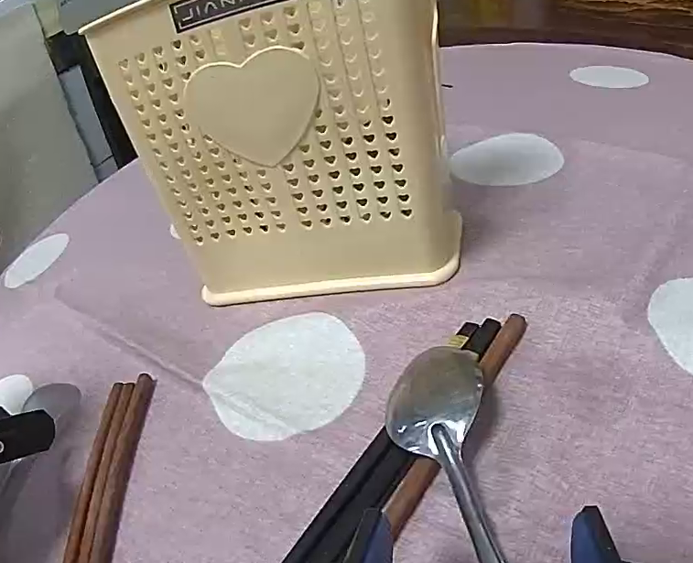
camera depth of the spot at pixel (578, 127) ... 36.1 centimeters
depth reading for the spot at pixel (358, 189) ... 23.5 centimeters
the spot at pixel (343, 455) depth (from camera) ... 19.1 centimeters
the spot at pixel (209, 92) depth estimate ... 21.5 centimeters
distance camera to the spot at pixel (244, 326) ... 26.7 centimeters
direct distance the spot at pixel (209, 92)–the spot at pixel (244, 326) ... 11.0 centimeters
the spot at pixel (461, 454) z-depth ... 17.4 centimeters
